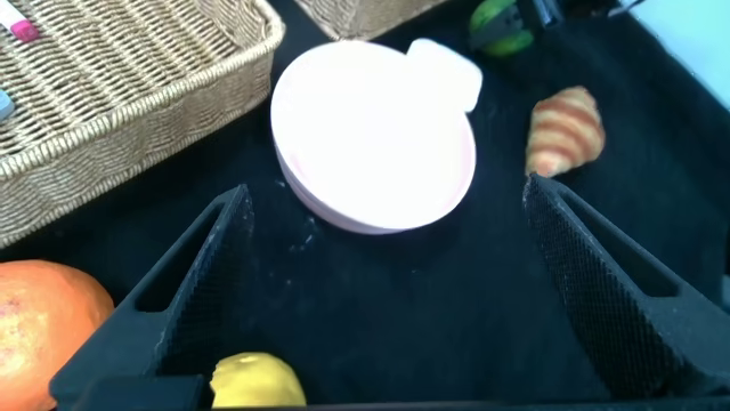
pixel (488, 279) depth value:
12.5 inches
pixel (729, 202) depth value:
19.2 inches
pixel (666, 74) depth value:
22.6 inches
pixel (221, 377) depth value:
7.4 inches
pixel (64, 78) depth value:
10.2 inches
